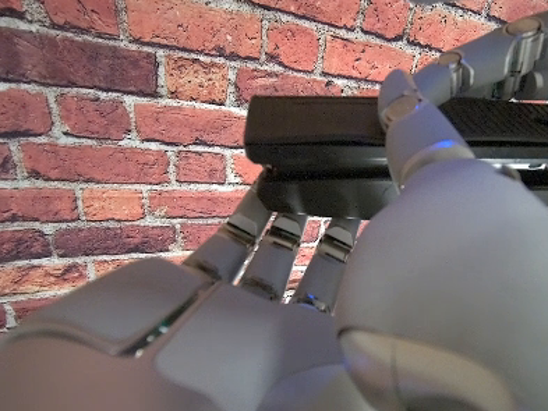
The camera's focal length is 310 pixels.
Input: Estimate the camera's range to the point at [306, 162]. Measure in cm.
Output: Approximately 12.7 cm.
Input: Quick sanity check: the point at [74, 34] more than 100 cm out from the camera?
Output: No
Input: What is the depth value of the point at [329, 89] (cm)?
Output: The point at [329, 89] sits about 57.1 cm away.
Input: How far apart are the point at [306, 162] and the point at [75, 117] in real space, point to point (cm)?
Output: Roughly 50.8 cm in a straight line.
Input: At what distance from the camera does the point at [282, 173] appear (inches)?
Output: 5.2 in, roughly.
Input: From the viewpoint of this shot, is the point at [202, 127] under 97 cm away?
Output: Yes
